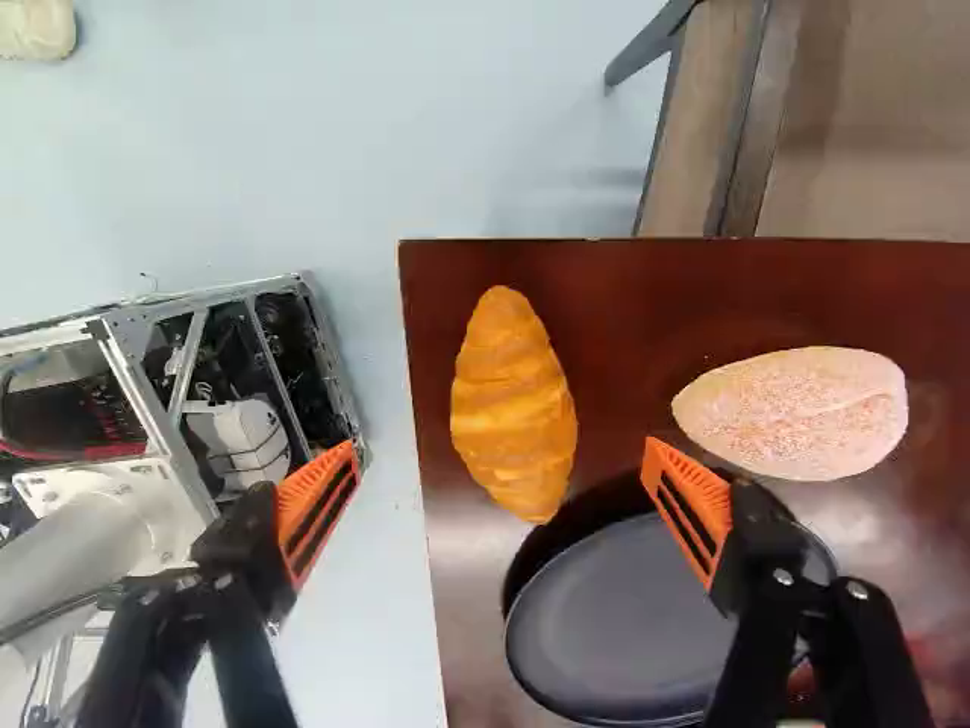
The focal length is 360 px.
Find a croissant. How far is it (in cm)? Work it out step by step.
Location: (516, 401)
Endpoints: (450, 401), (572, 406)
Apparent size = √((572 − 450)² + (406 − 401)²) = 122 px
Actual size ≈ 6.3 cm
Distance from the camera = focal length × actual size ÷ apparent size = 360 × 6.3 ÷ 122 = 18.6 cm
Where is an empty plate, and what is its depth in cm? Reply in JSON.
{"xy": [629, 622], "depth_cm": 28.5}
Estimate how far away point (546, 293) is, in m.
0.194
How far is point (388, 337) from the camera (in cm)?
98.6
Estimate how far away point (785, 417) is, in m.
0.163
